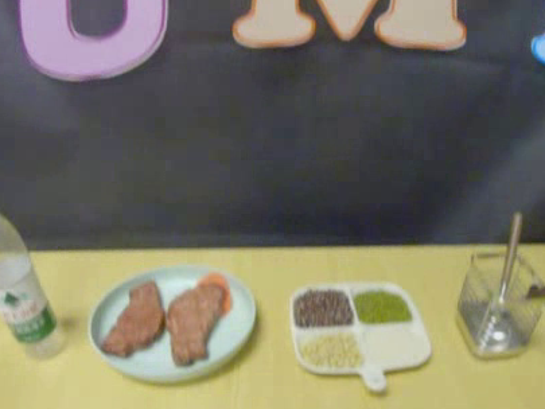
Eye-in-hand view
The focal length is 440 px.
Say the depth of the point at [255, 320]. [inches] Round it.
approx. 20 in

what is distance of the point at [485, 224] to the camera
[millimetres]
approx. 758 mm

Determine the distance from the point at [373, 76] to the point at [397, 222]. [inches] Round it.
approx. 12 in

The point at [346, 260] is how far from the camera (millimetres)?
approx. 681 mm

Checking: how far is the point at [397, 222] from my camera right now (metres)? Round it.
approx. 0.78 m

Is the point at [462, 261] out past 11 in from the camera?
yep

